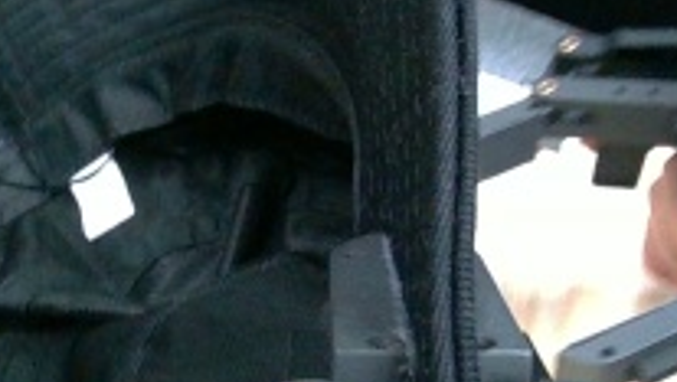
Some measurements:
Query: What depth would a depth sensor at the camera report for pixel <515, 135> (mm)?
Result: 241
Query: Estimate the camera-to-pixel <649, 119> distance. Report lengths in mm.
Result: 232
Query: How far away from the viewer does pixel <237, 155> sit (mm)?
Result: 306
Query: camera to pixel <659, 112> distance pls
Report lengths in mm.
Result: 230
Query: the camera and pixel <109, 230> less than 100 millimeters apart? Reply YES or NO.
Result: NO
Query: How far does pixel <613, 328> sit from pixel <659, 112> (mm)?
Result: 81
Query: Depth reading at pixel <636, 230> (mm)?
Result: 358
